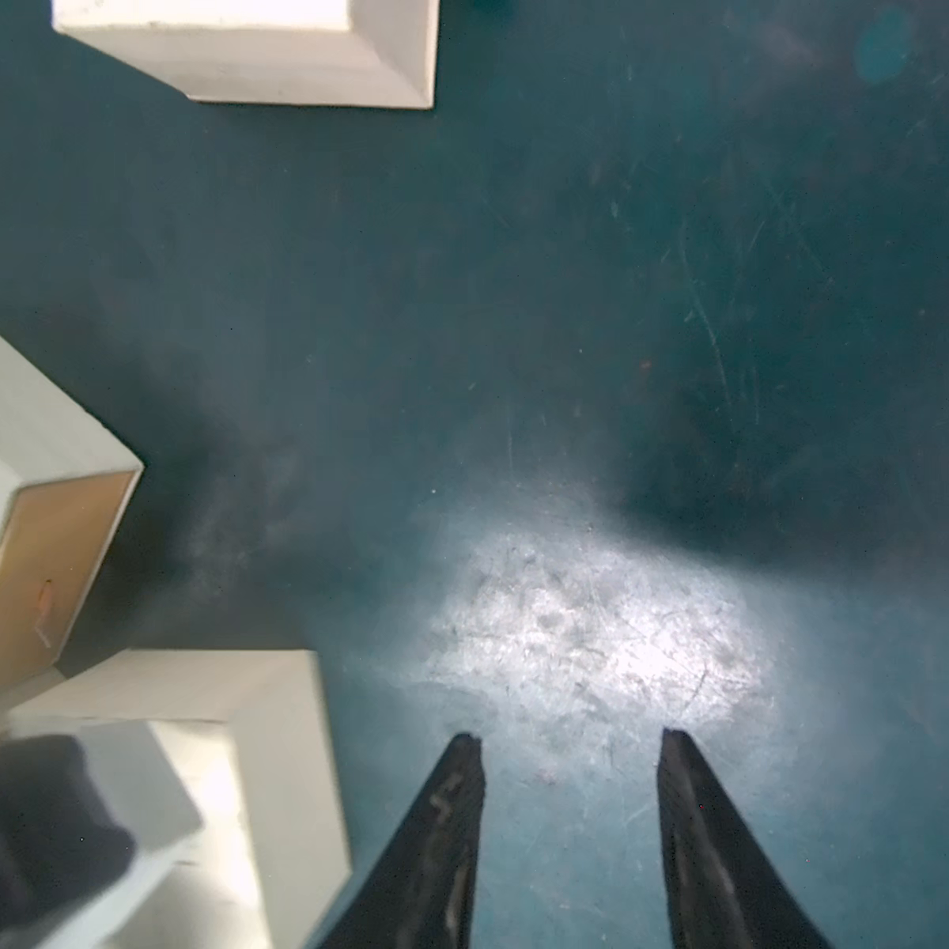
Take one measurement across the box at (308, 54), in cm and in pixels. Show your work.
Actual span ≈ 7.9 cm
Edge pixels: (108, 54), (435, 54)
Span in pixels = 435 - 108 = 327 px
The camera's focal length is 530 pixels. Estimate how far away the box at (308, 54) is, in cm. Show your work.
Distance = focal length * actual span / span in pixels = 530 * 7.9 / 327 = 12.8 cm
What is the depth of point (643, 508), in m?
0.15
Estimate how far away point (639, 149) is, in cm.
13.3
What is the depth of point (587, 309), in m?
0.14
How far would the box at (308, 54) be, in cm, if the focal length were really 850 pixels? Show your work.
Distance = focal length * actual span / span in pixels = 850 * 7.9 / 327 = 20.5 cm
